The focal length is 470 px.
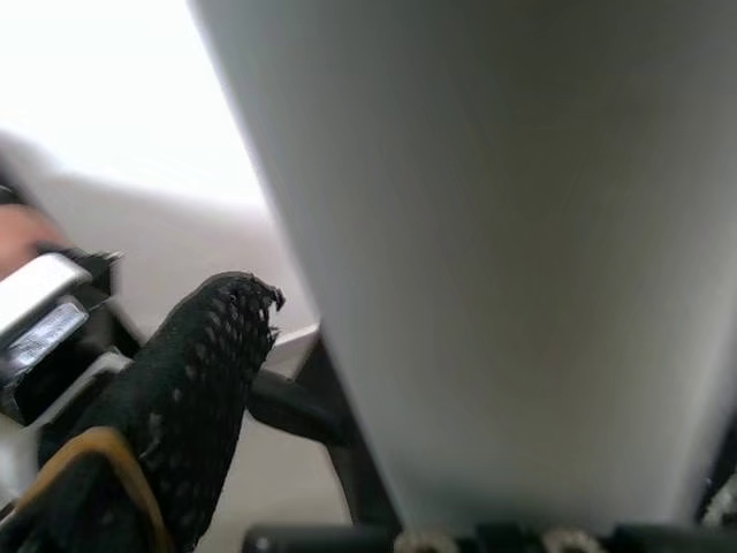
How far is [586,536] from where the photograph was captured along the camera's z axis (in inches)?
2.42

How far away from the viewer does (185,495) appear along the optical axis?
0.072m

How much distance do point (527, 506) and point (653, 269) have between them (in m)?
0.033

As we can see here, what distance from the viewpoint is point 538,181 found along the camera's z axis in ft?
0.129

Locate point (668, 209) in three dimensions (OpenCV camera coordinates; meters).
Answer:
(0.031, -0.007, 0.048)

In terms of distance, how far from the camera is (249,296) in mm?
96

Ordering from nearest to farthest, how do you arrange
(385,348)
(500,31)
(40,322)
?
(500,31) < (385,348) < (40,322)

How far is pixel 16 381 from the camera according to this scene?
148 mm

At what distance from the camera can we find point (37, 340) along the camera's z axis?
15.2 centimetres

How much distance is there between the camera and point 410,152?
0.041 m

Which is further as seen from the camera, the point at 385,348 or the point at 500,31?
the point at 385,348

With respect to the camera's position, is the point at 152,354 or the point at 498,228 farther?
the point at 152,354

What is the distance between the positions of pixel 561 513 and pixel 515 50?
55 millimetres

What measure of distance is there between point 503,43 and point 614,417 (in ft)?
0.137

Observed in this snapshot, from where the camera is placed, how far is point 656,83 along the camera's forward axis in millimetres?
35

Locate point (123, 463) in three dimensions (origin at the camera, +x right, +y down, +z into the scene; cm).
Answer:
(-3.5, 2.7, 6.5)

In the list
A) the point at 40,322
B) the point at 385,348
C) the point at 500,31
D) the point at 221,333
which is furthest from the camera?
the point at 40,322

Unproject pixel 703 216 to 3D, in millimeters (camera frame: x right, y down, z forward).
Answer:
(46, -8, 64)

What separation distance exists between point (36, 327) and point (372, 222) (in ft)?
0.508

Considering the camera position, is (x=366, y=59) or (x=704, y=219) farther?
(x=704, y=219)

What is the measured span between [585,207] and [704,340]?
0.026m

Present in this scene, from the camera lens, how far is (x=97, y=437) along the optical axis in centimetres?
6.5

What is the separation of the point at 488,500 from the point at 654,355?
0.028 meters
